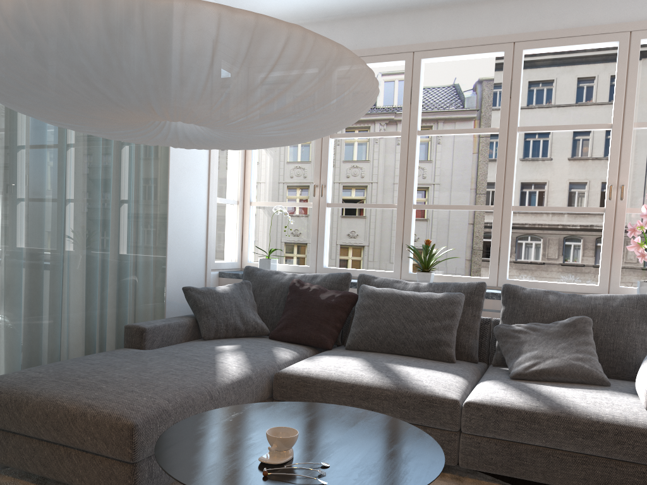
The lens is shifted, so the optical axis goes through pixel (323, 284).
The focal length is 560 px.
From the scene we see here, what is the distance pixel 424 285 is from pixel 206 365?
1.47 meters

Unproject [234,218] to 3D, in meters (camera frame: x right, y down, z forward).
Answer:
(-3.64, -2.70, 22.77)

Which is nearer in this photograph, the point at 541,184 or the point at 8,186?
the point at 8,186

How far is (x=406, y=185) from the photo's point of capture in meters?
4.10

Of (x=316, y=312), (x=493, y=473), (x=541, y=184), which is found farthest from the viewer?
(x=541, y=184)

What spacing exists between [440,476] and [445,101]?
6001 cm

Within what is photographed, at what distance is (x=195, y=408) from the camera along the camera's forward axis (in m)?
2.30

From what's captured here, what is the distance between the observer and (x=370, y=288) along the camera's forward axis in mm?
3488

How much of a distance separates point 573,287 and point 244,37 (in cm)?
298

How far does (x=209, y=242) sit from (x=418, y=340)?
6.12ft

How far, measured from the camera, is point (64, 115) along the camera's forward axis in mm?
1840

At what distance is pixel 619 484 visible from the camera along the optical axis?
2.24m

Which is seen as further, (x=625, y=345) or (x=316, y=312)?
(x=316, y=312)

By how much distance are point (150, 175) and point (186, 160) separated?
395 mm

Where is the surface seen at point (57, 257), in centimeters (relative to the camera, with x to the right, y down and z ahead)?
(-143, -15, 300)

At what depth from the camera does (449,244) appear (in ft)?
192

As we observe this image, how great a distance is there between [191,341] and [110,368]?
867 mm

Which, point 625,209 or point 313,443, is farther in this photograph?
point 625,209

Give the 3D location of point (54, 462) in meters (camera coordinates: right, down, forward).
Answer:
(-1.04, 0.69, 2.15)

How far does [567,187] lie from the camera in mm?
53367

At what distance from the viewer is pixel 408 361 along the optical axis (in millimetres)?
3082

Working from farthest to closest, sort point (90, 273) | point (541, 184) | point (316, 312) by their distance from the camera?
point (541, 184), point (316, 312), point (90, 273)

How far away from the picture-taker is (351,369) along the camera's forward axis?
9.40 ft
